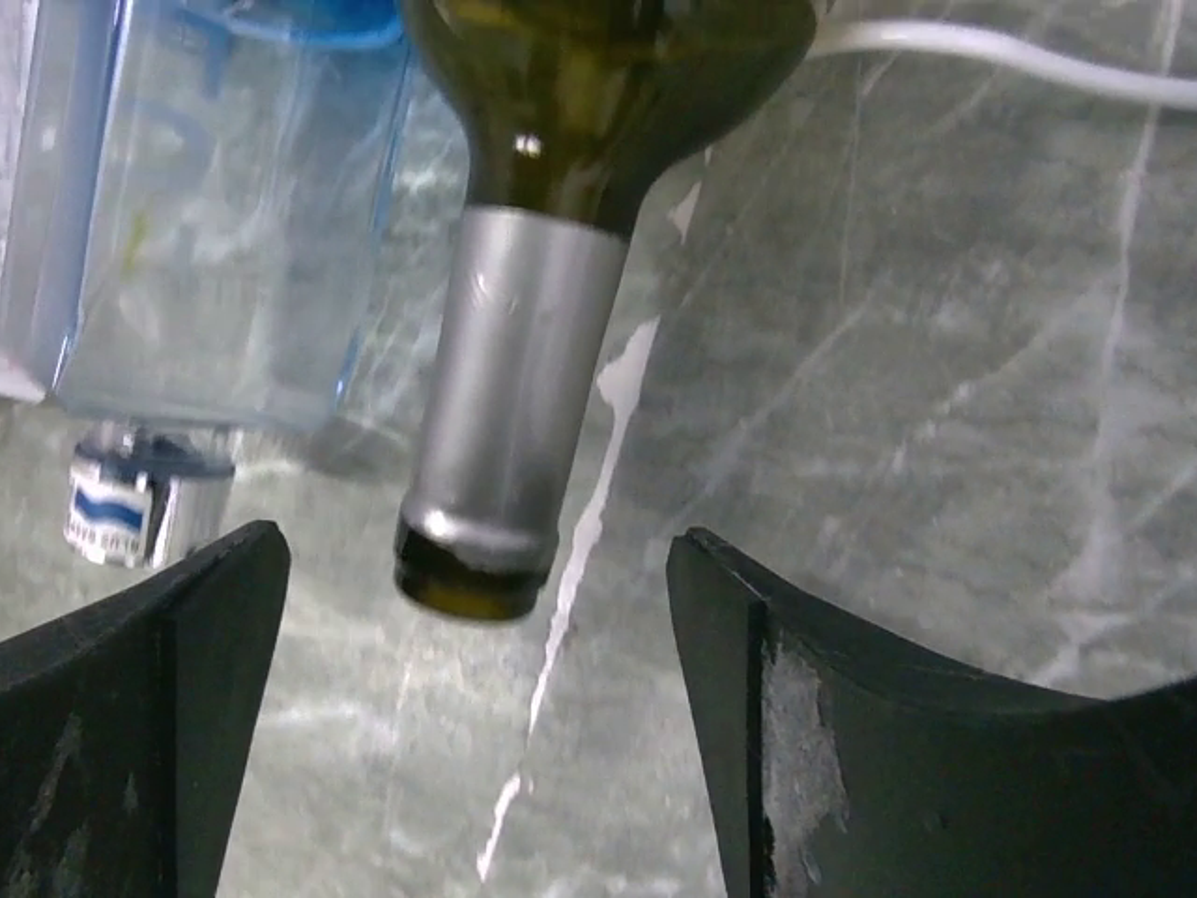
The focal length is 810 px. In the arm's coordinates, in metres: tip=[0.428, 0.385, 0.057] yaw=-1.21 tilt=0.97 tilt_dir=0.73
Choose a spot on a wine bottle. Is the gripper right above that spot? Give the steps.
Wine bottle: pixel (595, 88)
Going straight down, the gripper lands at: (477, 547)
Gap right in the image ≈ 0.030 m
Gap up in the image ≈ 0.071 m
Image right, in the arm's axes = (cos(yaw), sin(yaw)) = (cos(-1.21), sin(-1.21)) = (0.353, -0.936)
Image up, in the arm's axes = (-sin(yaw), cos(yaw)) = (0.936, 0.353)
Move = gap right × image right + gap up × image up = 0.030 × (0.353, -0.936) + 0.071 × (0.936, 0.353) = (0.077, -0.003) m
New position = tip + move = (0.428, 0.385) + (0.077, -0.003) = (0.505, 0.382) m
Distance to move = √(0.077² + (-0.003)²) = 0.077 m
Lined up (within 0.02 m)? 0.077 ≥ 0.02, so no
